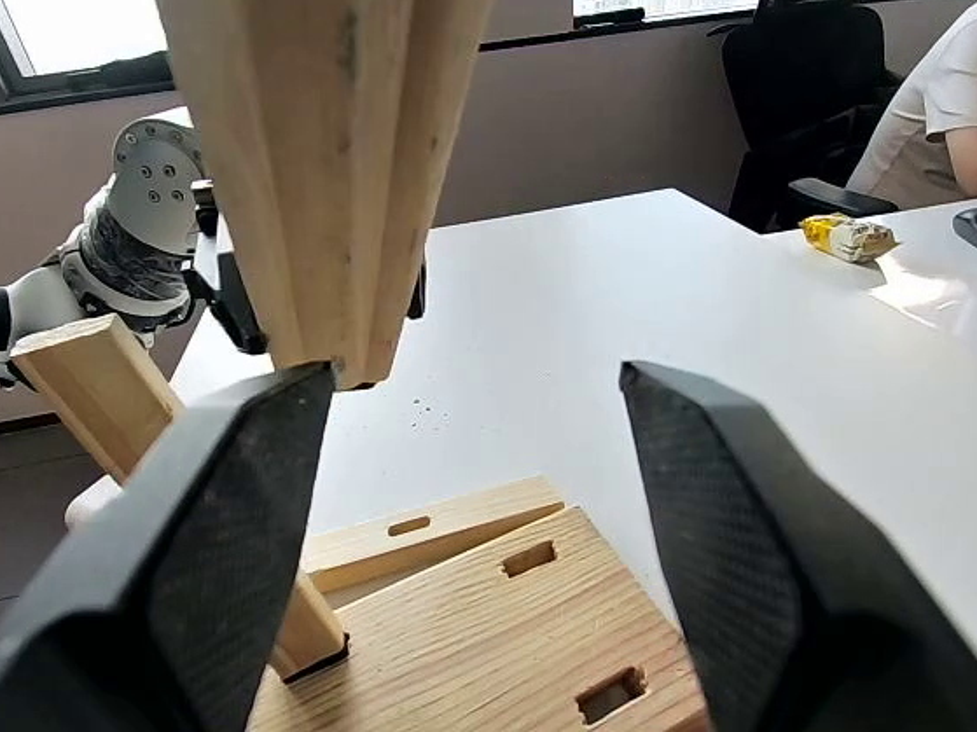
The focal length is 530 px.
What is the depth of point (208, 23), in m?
0.080
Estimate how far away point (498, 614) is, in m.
0.306
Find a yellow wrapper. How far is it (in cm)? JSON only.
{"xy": [860, 241], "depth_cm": 63.5}
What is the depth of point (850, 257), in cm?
65.1
